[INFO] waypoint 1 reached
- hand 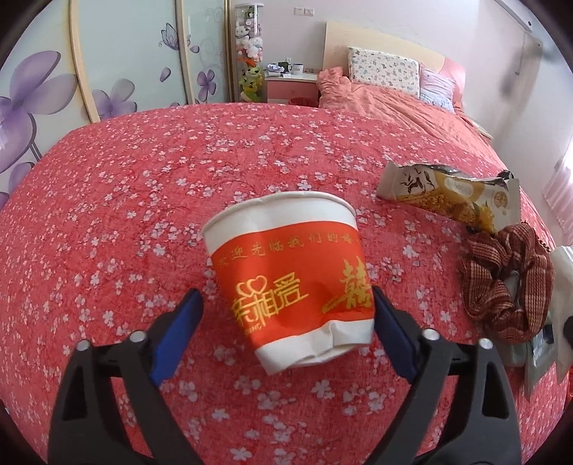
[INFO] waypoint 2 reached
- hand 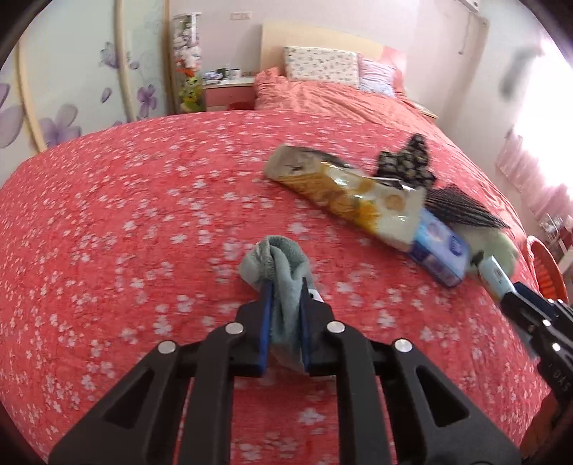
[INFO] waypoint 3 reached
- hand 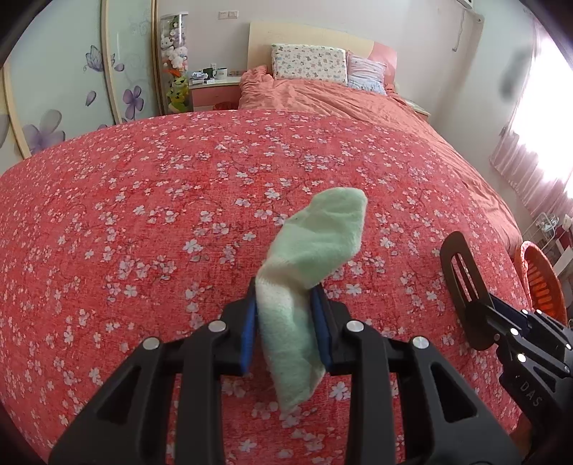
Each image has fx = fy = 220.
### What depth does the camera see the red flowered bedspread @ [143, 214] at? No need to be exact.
about 6 inches

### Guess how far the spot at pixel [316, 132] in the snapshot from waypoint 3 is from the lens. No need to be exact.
about 11 inches

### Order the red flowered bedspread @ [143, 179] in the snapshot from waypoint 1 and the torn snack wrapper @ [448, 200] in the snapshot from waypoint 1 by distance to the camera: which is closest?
the torn snack wrapper

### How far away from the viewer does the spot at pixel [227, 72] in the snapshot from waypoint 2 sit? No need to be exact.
about 59 inches

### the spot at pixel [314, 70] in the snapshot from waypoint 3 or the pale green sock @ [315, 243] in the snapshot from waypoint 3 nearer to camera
the pale green sock @ [315, 243] in the snapshot from waypoint 3

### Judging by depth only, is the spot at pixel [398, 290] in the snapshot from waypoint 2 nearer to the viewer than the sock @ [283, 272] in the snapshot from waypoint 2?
nope

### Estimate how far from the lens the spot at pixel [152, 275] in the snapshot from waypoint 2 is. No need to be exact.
about 5 inches

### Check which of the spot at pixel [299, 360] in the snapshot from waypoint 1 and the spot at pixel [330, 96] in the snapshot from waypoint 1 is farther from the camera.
the spot at pixel [330, 96] in the snapshot from waypoint 1

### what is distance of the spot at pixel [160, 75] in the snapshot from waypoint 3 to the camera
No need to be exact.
about 54 inches

